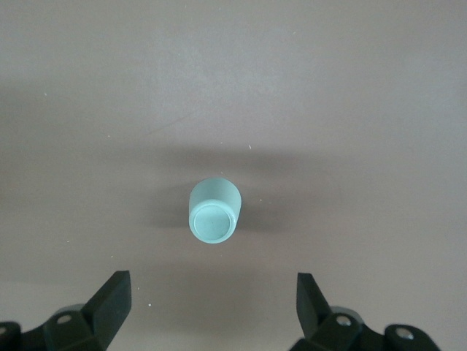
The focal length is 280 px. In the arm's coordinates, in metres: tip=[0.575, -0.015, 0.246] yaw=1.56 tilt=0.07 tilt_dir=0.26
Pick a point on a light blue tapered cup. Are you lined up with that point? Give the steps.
Light blue tapered cup: pixel (214, 197)
Spot straight below the gripper: (221, 198)
Gap right in the image ≈ -0.009 m
Gap up in the image ≈ 0.000 m
Image right, in the arm's axes = (cos(yaw), sin(yaw)) = (cos(1.56), sin(1.56)) = (0.011, 1.000)
Image up, in the arm's axes = (-sin(yaw), cos(yaw)) = (-1.000, 0.011)
Move = gap right * image right + gap up * image up = -0.009 * (0.011, 1.000) + 0.000 * (-1.000, 0.011) = (0.000, -0.009) m
Goal = tip + move = (0.575, -0.015) + (0.000, -0.009) = (0.575, -0.024) m
Length of the move = sqrt(0.000^2 + (-0.009)^2) = 0.009 m
Lined up (within 0.02 m)? 0.009 < 0.02, so yes
